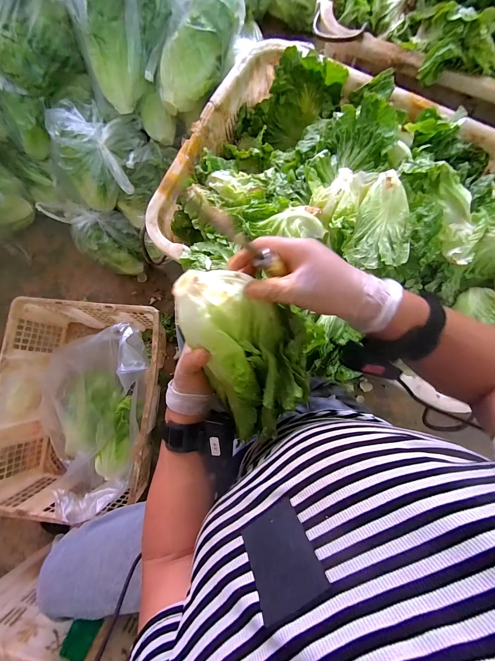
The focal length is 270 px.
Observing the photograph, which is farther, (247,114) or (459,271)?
(247,114)

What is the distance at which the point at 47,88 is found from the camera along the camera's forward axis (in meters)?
0.610

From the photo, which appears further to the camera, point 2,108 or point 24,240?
point 24,240

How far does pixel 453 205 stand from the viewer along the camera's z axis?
18.25 inches

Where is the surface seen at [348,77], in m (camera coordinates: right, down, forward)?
(0.180, -0.456, 0.526)

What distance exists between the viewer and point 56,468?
69.6 cm

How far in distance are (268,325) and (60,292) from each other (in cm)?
86.4

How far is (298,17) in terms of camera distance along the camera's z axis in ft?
3.009

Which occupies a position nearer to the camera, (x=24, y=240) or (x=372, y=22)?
(x=372, y=22)

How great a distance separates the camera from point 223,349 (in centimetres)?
27.5

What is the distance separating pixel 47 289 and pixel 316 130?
0.873m

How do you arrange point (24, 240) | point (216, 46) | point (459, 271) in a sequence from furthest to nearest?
point (24, 240), point (216, 46), point (459, 271)

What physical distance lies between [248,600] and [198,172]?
24.46 inches

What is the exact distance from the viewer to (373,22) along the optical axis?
0.564 m

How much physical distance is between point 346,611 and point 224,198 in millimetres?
570

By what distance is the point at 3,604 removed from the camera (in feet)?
1.634

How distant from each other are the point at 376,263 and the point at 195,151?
1.332 feet

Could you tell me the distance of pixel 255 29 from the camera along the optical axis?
0.873 metres

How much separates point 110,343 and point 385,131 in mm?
623

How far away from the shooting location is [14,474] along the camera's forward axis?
2.029 feet

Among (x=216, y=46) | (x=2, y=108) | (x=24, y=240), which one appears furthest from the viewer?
(x=24, y=240)

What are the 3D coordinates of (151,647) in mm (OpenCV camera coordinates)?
(-85, 277, 219)

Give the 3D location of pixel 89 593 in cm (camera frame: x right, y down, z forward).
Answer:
(-23.3, 38.5, 36.8)
